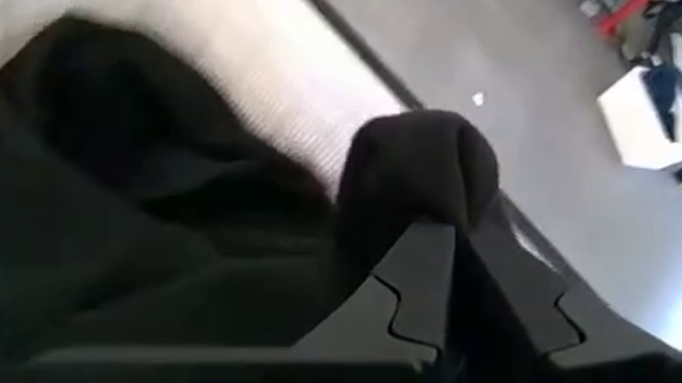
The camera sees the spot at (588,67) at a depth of 246 centimeters.
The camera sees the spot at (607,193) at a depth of 213 centimeters.
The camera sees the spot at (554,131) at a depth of 212 centimeters.
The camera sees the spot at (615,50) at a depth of 266 centimeters.
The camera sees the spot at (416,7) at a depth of 201 centimeters.
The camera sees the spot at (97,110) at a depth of 30 centimeters.
